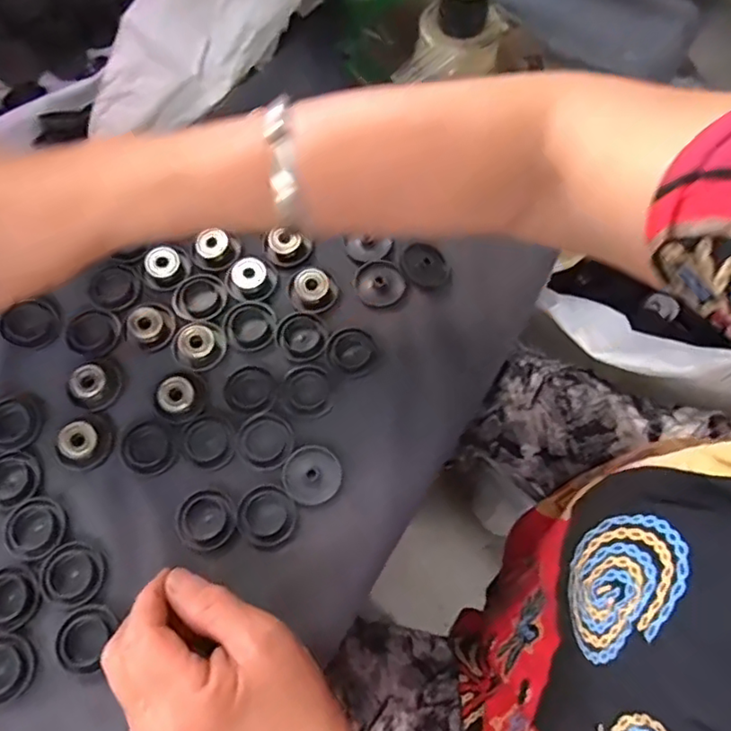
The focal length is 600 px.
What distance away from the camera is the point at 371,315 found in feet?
1.275

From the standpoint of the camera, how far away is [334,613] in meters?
0.322

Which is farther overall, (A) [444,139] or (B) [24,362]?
(B) [24,362]

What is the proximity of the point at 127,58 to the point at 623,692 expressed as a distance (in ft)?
1.560

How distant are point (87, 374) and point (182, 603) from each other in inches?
6.25

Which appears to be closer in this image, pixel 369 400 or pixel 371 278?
pixel 369 400

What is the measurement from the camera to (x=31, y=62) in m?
0.460

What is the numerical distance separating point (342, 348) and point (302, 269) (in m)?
0.063

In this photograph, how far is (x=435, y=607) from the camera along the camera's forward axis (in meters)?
0.798

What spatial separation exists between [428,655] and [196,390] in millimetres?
265

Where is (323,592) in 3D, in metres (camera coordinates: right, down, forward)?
(-0.023, 0.124, 0.326)

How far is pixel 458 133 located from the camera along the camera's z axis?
0.255 m

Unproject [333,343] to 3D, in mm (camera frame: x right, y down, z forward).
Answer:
(-20, -14, 382)

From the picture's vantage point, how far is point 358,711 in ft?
1.240

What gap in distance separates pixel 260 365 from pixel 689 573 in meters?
0.252

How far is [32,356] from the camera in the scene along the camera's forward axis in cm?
37.6

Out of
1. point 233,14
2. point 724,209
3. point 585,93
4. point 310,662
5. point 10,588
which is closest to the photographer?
point 724,209

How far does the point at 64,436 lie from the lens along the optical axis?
34.9 cm

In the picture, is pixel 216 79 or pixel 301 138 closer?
pixel 301 138

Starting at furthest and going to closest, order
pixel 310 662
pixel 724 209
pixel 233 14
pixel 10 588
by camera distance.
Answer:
pixel 233 14 > pixel 10 588 > pixel 310 662 > pixel 724 209

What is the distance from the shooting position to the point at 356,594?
1.076 ft

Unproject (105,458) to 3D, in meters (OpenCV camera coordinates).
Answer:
(-0.155, 0.055, 0.355)

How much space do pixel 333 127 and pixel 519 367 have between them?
0.848 ft
